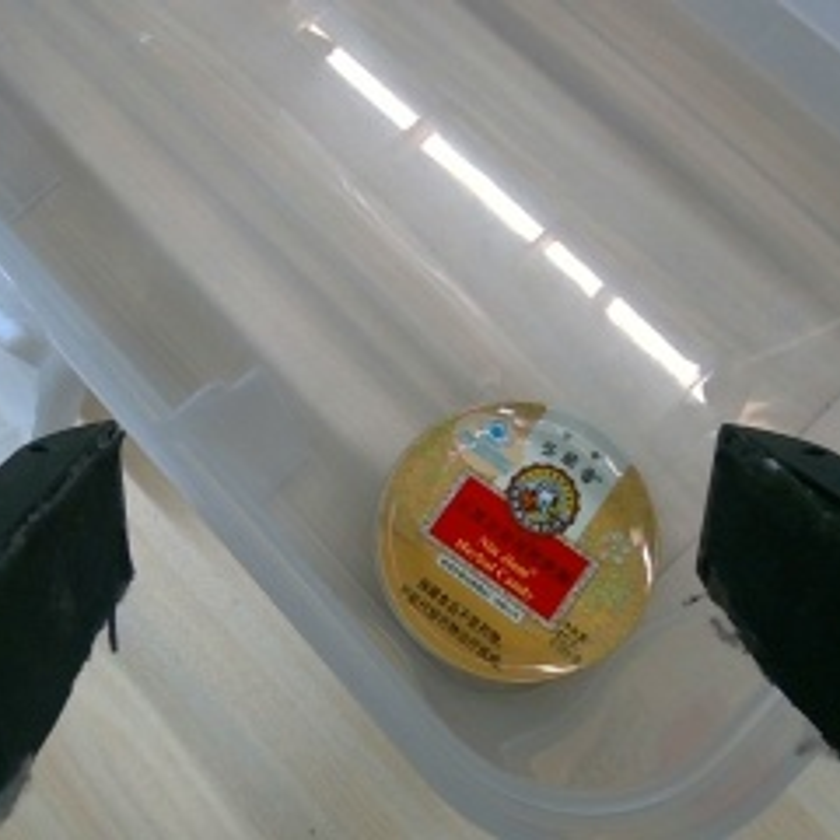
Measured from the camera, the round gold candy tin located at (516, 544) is 19 centimetres away.
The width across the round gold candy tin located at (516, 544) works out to 7 centimetres.
